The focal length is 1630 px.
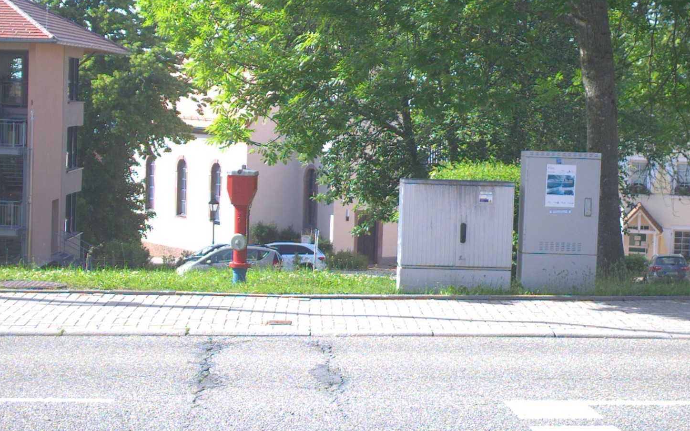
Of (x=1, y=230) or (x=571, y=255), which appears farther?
(x=1, y=230)

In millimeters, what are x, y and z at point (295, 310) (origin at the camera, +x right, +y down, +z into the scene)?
(-447, 850, 14785)

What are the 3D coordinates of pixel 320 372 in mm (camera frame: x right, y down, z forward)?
(-168, 1085, 11357)

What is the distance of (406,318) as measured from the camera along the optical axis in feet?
46.9

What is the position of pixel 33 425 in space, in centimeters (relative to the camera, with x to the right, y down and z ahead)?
(-173, 116, 908)

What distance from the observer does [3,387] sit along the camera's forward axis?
10.6 meters

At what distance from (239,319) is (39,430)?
5.13m

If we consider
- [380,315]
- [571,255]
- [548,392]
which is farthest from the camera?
[571,255]

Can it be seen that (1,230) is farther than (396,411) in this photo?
Yes

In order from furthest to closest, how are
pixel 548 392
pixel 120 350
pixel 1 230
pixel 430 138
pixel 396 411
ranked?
1. pixel 1 230
2. pixel 430 138
3. pixel 120 350
4. pixel 548 392
5. pixel 396 411

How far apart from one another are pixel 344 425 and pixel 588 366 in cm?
307

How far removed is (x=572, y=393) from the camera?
10600 mm

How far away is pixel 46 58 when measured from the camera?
2477 inches

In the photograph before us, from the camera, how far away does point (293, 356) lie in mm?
12178

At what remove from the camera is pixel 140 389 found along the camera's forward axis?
1057cm

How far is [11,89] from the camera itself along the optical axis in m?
68.9

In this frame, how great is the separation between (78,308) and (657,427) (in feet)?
22.1

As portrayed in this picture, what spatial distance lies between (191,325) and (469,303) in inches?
117

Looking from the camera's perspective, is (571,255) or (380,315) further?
(571,255)

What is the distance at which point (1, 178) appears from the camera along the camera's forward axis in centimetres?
6709

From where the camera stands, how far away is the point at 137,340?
43.0 ft

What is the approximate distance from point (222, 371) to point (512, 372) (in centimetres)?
206

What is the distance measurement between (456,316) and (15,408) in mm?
5650
